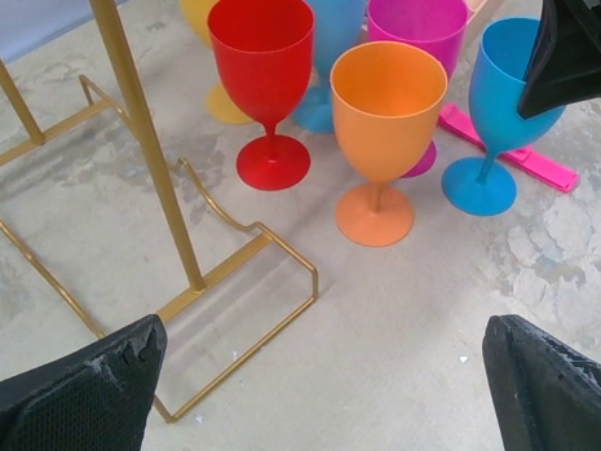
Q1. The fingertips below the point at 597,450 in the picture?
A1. no

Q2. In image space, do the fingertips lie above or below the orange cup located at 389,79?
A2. below

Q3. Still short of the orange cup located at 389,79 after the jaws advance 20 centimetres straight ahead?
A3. yes

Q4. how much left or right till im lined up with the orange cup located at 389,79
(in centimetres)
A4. right 2.8 centimetres

